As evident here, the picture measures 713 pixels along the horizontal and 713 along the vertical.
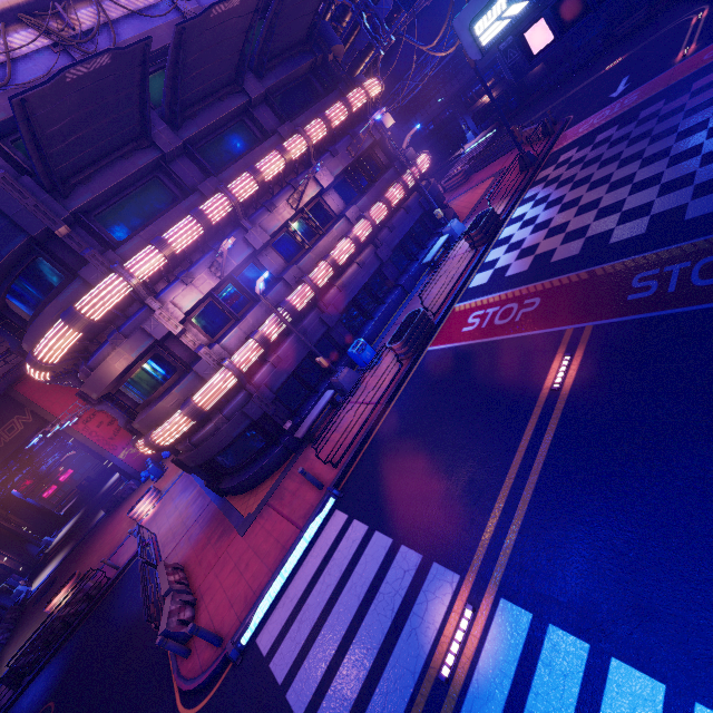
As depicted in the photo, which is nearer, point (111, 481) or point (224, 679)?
point (224, 679)

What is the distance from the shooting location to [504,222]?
18297mm

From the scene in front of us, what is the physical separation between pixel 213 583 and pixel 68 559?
91.6 ft

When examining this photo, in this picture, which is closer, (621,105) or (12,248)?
(12,248)

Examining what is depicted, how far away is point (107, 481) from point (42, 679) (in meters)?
35.3

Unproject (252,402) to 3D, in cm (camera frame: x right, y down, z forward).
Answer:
(-419, 186, 1435)

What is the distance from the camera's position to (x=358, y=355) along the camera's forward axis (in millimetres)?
16000

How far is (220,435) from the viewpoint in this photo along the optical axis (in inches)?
562

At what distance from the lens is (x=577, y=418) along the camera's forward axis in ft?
25.1

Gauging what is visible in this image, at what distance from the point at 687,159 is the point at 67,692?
29.9 meters

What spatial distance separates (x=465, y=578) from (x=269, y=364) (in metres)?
10.8

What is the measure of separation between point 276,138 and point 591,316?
49.1 feet

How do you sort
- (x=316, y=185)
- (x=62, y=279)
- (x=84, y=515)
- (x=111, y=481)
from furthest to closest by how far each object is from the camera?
(x=111, y=481) > (x=84, y=515) > (x=316, y=185) > (x=62, y=279)

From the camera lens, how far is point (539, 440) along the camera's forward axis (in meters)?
7.88

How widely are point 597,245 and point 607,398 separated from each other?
21.4 ft

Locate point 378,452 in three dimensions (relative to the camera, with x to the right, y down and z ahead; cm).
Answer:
(71, 313, 1159)

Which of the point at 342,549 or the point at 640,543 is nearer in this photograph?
the point at 640,543

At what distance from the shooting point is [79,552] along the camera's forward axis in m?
29.4

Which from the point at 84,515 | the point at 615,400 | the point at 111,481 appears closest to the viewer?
the point at 615,400

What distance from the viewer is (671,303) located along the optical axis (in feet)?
26.6

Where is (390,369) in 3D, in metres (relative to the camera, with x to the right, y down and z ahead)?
(1.41, 0.53, 14.82)

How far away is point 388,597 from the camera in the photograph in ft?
25.1

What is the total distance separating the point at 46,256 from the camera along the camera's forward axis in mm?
11586
